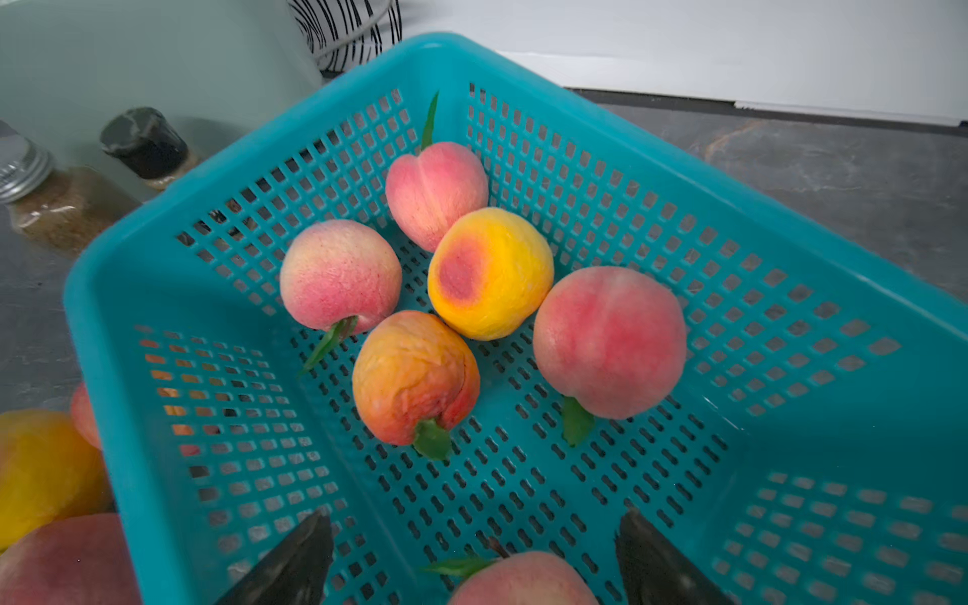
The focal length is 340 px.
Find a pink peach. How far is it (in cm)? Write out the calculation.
Location: (435, 181)
Edges: (396, 221), (473, 154)
Apparent size = sqrt((473 - 396)^2 + (221 - 154)^2) = 102 px
Physical size: about 6.8 cm
Depth = focal length * physical size / apparent size = 340 * 6.8 / 102 = 22.7 cm
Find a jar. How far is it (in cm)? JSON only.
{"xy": [139, 137], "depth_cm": 21.6}
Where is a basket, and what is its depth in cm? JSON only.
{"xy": [794, 465], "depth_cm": 17.2}
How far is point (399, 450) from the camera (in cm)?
21.6
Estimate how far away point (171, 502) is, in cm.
12.3
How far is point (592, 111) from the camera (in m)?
0.182
